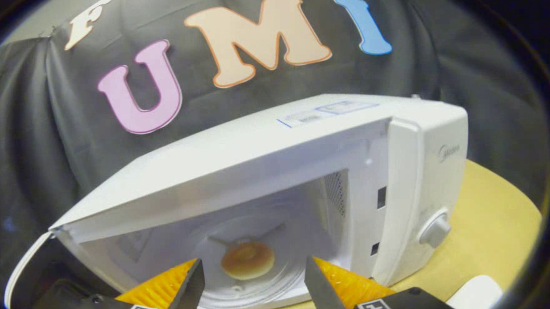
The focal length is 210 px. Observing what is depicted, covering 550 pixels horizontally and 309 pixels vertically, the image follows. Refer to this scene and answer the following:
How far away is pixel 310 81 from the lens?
0.545m

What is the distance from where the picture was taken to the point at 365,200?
148mm

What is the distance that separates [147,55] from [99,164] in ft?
1.576

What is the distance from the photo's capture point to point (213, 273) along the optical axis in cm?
24.2

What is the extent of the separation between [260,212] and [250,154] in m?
0.298

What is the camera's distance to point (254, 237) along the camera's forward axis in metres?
0.326

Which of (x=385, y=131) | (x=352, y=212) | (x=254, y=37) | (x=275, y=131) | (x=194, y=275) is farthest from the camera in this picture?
(x=254, y=37)

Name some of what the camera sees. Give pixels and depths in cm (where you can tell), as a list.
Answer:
- donut [247, 260]: 25.4 cm
- round glass plate [250, 292]

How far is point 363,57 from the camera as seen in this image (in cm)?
53.5

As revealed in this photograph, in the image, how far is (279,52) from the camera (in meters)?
0.501

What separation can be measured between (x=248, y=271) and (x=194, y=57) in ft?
1.946

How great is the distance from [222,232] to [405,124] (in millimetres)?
369

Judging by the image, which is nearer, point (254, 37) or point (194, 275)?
point (194, 275)

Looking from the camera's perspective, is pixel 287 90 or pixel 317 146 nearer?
pixel 317 146

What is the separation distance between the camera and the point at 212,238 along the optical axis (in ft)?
1.117

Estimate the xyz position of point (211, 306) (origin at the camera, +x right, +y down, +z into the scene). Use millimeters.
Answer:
(-79, 227, 181)

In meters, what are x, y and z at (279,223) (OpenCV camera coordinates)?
(0.011, 0.143, 0.347)

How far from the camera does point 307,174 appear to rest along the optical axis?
0.127 metres
